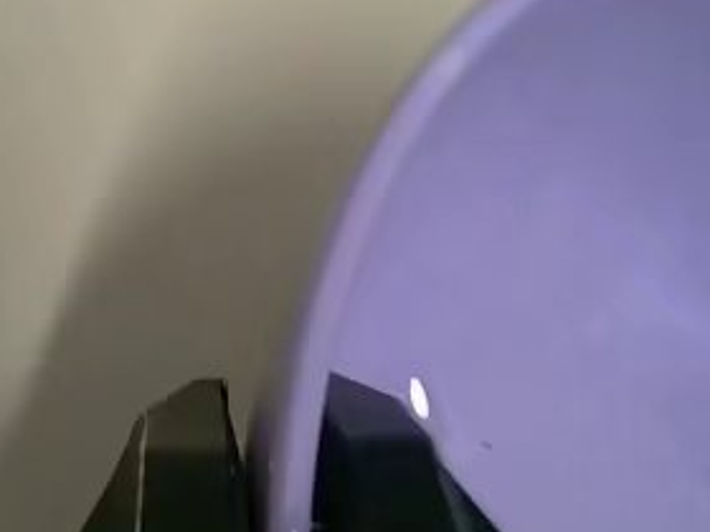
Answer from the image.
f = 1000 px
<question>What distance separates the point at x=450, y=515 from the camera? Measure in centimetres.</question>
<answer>7.0 centimetres</answer>
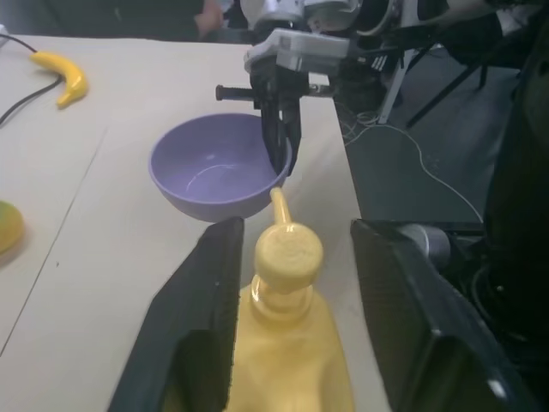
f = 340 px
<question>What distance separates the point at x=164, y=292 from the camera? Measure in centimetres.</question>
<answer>6.7 centimetres</answer>
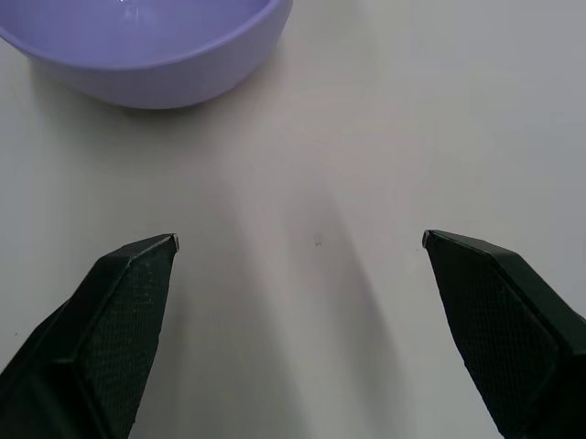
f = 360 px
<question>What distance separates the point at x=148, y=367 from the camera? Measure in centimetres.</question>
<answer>7.9 centimetres</answer>
